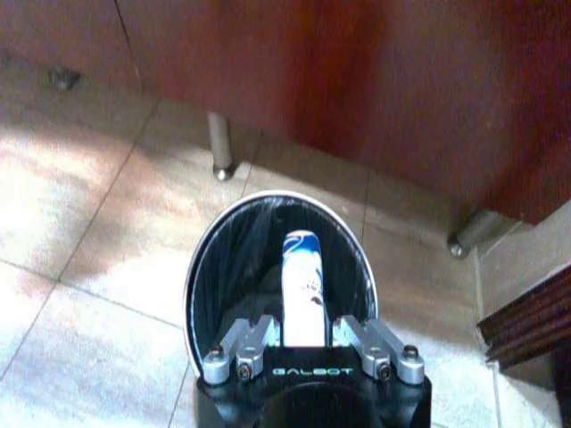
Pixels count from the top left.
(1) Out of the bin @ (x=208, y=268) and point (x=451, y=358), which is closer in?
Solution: the bin @ (x=208, y=268)
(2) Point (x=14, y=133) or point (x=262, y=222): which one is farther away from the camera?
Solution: point (x=14, y=133)
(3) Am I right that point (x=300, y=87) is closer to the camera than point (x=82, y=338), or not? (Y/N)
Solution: Y
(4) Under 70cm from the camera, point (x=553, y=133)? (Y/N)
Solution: Y
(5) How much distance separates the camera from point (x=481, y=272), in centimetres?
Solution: 71.4cm
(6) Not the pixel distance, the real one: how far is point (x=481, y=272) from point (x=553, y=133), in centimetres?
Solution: 35.5cm
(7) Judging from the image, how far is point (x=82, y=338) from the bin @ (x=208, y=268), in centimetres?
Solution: 38.5cm
